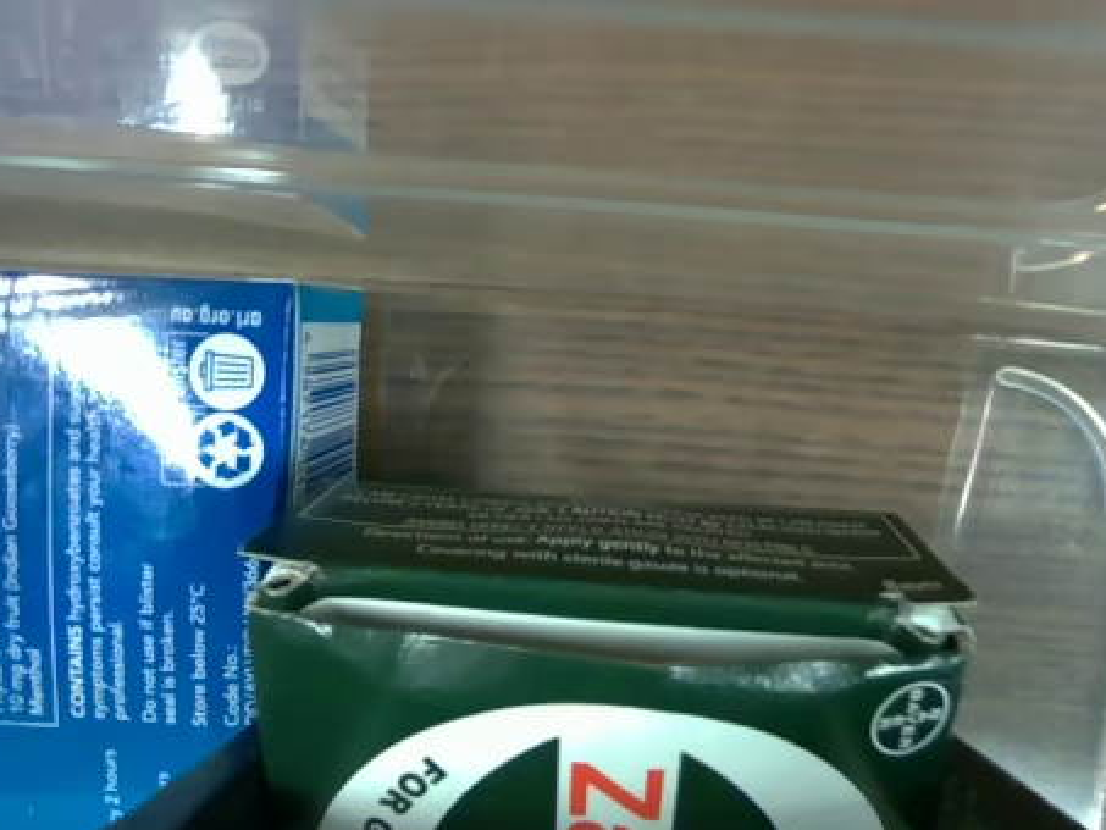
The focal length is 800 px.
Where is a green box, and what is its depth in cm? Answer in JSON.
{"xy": [611, 696], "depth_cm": 6.7}
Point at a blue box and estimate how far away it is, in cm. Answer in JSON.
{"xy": [67, 562], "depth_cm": 9.6}
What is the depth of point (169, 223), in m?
0.128
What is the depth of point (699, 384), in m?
0.128
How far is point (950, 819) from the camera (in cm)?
7.1
